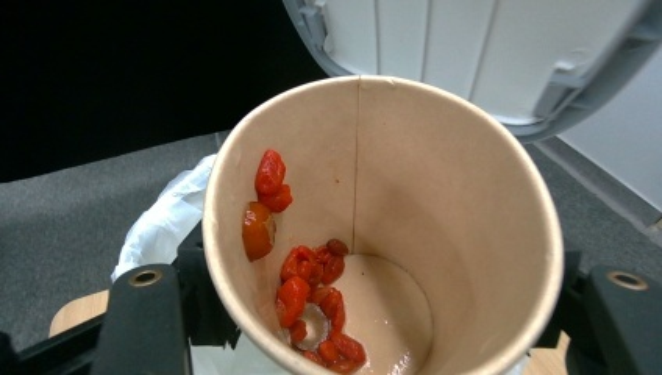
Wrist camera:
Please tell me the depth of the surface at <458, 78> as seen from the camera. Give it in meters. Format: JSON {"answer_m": 0.203}
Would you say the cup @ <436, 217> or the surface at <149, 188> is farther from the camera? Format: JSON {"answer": "surface at <149, 188>"}
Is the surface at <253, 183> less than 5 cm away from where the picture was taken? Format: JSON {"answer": false}
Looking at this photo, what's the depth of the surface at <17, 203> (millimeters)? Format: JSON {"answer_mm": 1345}
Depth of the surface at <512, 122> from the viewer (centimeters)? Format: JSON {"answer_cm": 20.0}
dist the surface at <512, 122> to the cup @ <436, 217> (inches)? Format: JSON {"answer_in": 4.4}
